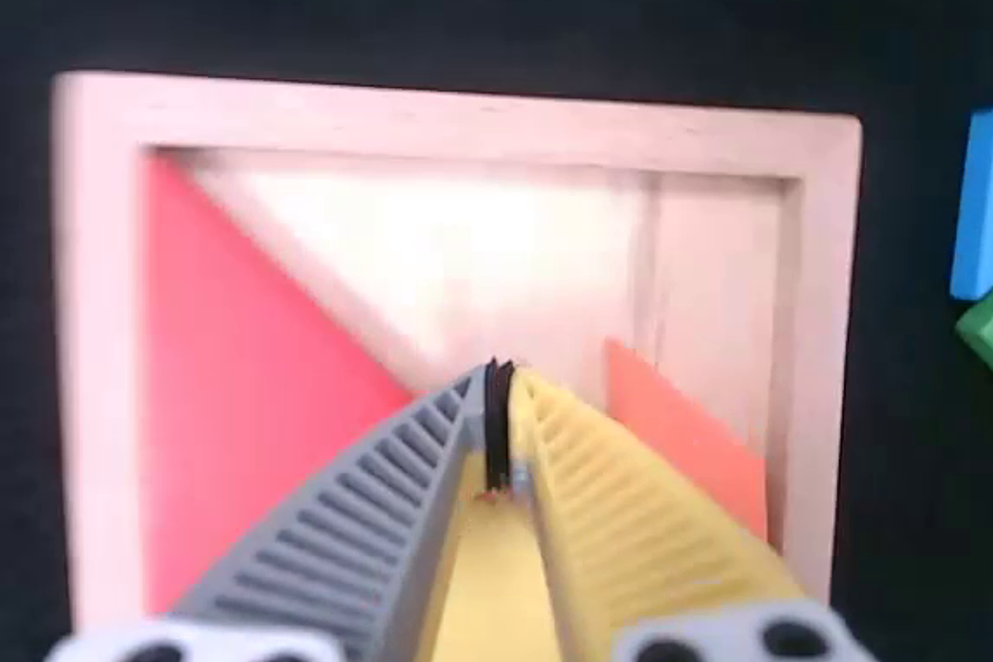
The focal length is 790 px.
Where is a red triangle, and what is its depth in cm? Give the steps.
Position in the image: (664, 418)
Opposite edges: (606, 370), (764, 500)
Size in the image = √((764 - 606)² + (500 - 370)²) = 205 px
Real size ≈ 3.8 cm
Depth = focal length × real size / size in the image = 790 × 3.8 / 205 = 14.6 cm
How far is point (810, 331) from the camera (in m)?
0.14
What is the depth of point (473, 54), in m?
0.13
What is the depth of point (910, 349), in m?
0.15
